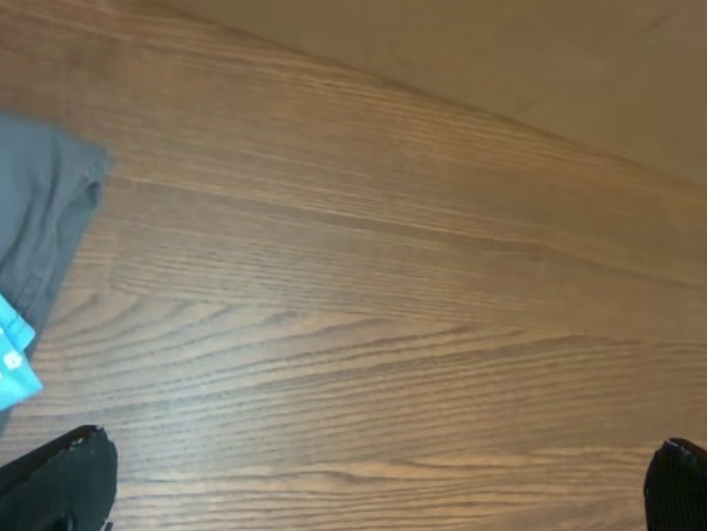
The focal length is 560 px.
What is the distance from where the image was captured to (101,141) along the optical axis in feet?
1.402

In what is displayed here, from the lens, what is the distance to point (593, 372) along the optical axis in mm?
615

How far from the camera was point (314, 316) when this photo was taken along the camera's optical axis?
18.56 inches

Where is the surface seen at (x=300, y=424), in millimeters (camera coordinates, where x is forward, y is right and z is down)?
(440, -40, 123)

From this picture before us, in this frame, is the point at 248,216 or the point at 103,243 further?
the point at 248,216

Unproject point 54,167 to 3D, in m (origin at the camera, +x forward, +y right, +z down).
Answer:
(0.329, -0.170, -0.056)

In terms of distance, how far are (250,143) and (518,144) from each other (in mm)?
337

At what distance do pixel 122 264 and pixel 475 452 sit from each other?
0.340 m

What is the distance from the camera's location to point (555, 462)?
0.552 m

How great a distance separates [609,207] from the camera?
715 mm

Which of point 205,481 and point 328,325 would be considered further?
point 328,325

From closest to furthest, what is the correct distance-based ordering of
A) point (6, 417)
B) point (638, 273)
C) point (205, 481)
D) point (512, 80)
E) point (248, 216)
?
point (6, 417), point (205, 481), point (248, 216), point (512, 80), point (638, 273)

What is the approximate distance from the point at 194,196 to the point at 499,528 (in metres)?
0.390

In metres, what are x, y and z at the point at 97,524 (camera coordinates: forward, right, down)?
(0.095, -0.042, 0.043)

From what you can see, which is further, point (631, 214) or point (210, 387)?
point (631, 214)

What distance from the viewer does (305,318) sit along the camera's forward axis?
46.7 centimetres

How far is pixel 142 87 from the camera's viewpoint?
0.455 m

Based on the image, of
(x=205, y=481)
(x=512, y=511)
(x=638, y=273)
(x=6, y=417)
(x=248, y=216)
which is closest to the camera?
(x=6, y=417)

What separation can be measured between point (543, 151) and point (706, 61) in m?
0.195

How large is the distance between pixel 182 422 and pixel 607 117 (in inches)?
22.40

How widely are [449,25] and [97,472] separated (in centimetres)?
49.1

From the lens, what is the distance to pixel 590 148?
72.9cm

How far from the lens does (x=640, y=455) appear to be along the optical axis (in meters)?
0.614
